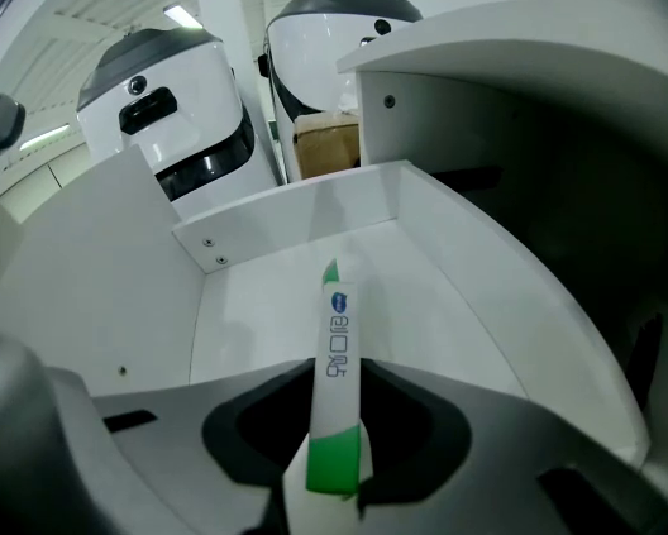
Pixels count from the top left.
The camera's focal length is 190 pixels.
Looking at the open drawer at column 449, row 309 and the surface at column 218, row 202, the one further back is the surface at column 218, row 202.
From the viewpoint of this photo, the surface at column 390, row 113 is 19 cm away.
Depth comparison of the surface at column 453, row 100 and the surface at column 194, row 128: the farther is the surface at column 194, row 128.
As far as I can tell, the surface at column 190, row 361 is 18 cm from the camera.
For the surface at column 385, row 219 versus the surface at column 373, row 141, the deeper object is the surface at column 385, row 219.
The 3D distance between the open drawer at column 449, row 309 and the surface at column 190, row 361 comes to 29 cm.
